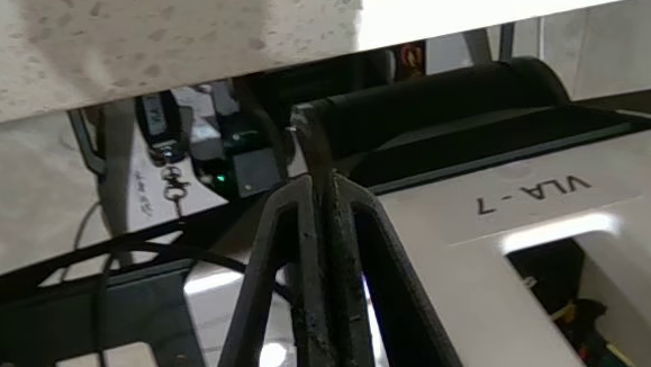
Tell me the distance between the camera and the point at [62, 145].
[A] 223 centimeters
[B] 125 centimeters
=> [B] 125 centimeters
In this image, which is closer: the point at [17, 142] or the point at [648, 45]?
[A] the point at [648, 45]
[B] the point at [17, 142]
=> [B] the point at [17, 142]
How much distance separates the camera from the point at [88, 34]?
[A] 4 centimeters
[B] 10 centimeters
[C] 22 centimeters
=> [C] 22 centimeters
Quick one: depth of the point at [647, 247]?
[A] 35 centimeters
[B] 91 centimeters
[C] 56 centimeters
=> [A] 35 centimeters
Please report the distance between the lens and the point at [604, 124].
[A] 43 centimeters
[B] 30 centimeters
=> [A] 43 centimeters
